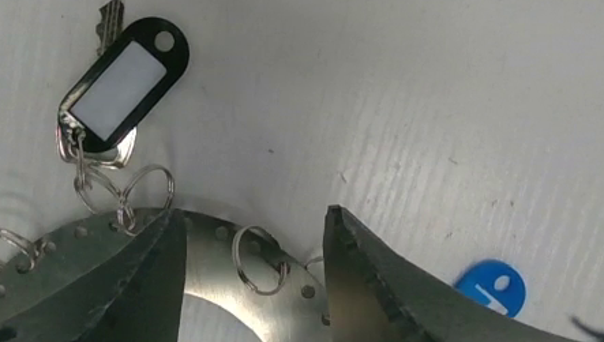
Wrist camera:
Query: Depth to the spot at pixel (37,22), please. Use cm. Leave out the unit.
Result: 17.6
Query: Q: distance between the black tag key at (122,82) and the spot at pixel (6,273) in cm? Leave out the unit.
Result: 7.4
Query: Distance of the black tag key at (122,82) from the lens in cm? Leave out the unit.
Result: 18.1
Query: Give an estimate of the distance between the spot at pixel (390,229) and the spot at pixel (210,91). Use cm. Leave out the unit.
Result: 7.4
Query: What is the distance between the spot at pixel (262,146) and the spot at pixel (145,67), measured point to point in cm? Leave out the unit.
Result: 4.5
Query: From the camera, how far is the spot at pixel (145,67) in cm? Leave out the unit.
Result: 18.0
Query: Find the depth of the spot at pixel (6,273). Use cm. Leave out the unit.
Result: 18.8
Query: The spot at pixel (262,146) is how far from the camera in cm? Leave out the unit.
Result: 18.8
